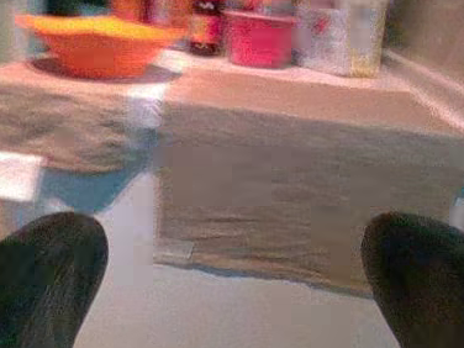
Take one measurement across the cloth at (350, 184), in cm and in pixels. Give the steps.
Actual span ≈ 27.3 cm
Endpoints: (160, 155), (454, 201)
Apparent span = sqrt((454 - 160)^2 + (201 - 155)^2) = 298 px
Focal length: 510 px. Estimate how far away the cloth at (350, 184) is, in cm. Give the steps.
Distance = focal length * actual span / apparent span = 510 * 27.3 / 298 = 46.7 cm
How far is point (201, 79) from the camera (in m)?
0.545
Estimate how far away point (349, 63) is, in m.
0.743
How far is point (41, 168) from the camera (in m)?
0.484
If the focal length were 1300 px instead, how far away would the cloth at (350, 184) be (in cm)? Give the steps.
Distance = focal length * actual span / apparent span = 1300 * 27.3 / 298 = 119.1 cm
